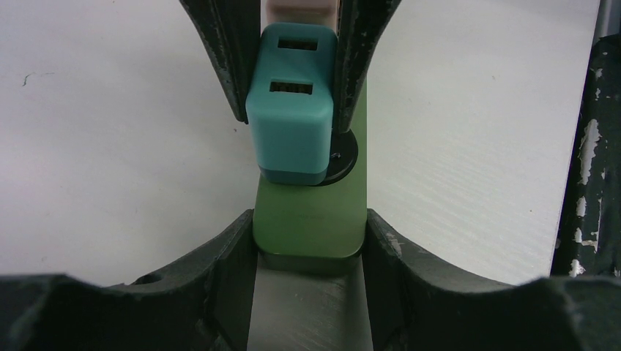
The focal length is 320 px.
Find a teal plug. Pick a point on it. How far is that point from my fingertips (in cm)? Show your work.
Where the fingertips would meet: pixel (311, 216), depth: about 14.9 cm
Teal plug: pixel (290, 105), depth: about 8.9 cm
Ahead = object depth - fingertip depth = 8.9 - 14.9 = -6.0 cm
Right of the fingertips: about -0.5 cm
Down from the fingertips: about -3.9 cm
Total distance = sqrt(ahead^2 + right^2 + down^2) = sqrt((-6.0)^2 + (-0.5)^2 + (-3.9)^2) = 7.2 cm
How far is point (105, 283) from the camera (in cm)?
14.0
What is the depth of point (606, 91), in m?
0.19
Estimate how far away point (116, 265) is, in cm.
14.4
